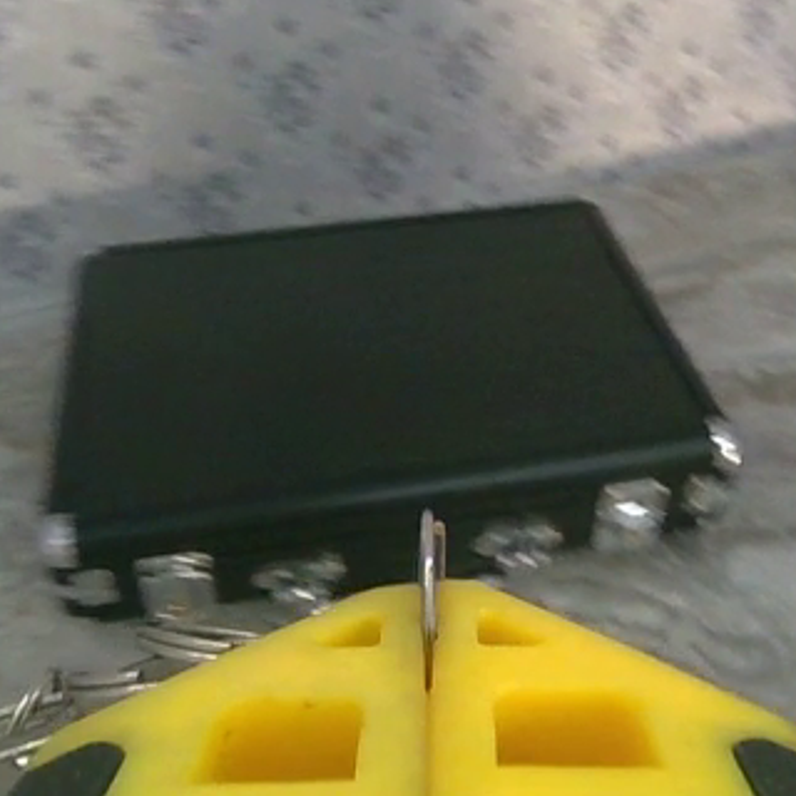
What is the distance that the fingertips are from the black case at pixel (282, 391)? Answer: roughly 35.9 cm
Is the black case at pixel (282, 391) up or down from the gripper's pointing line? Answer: down
